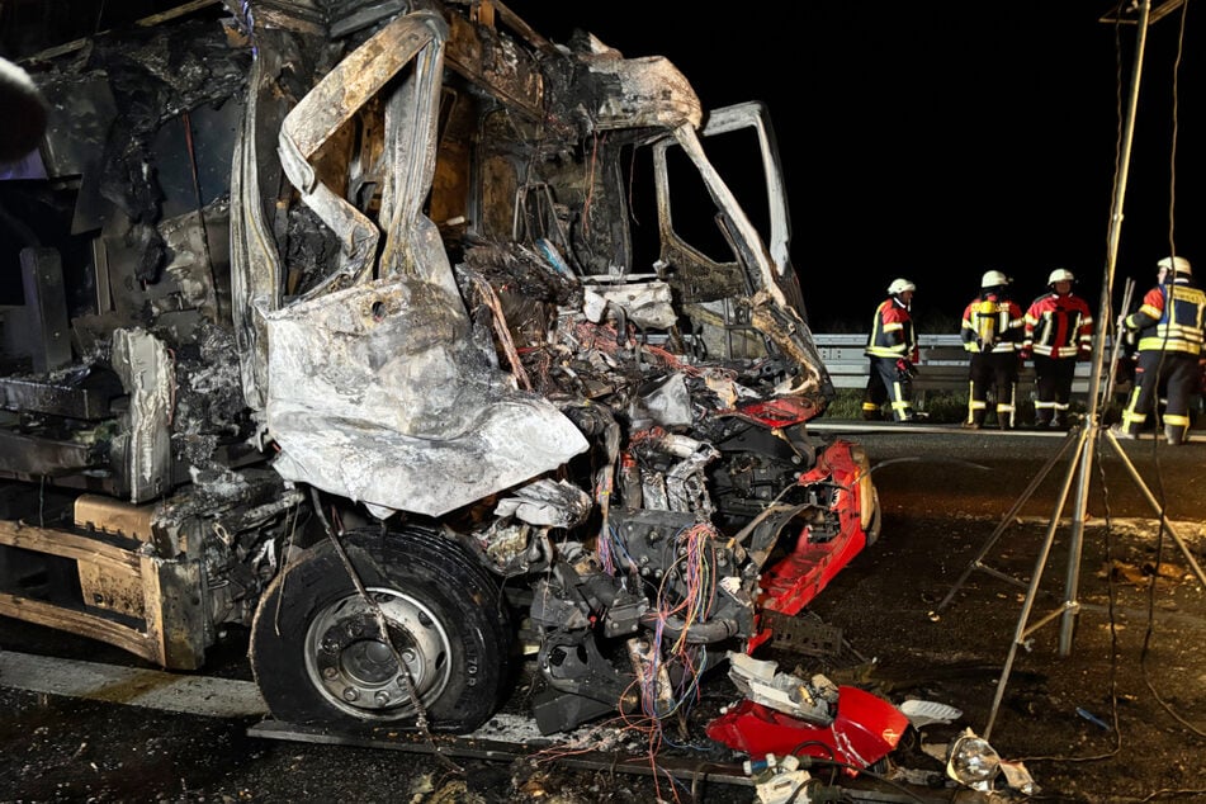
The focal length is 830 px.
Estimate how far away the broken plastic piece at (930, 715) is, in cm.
316.6
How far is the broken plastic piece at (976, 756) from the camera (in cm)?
285.7
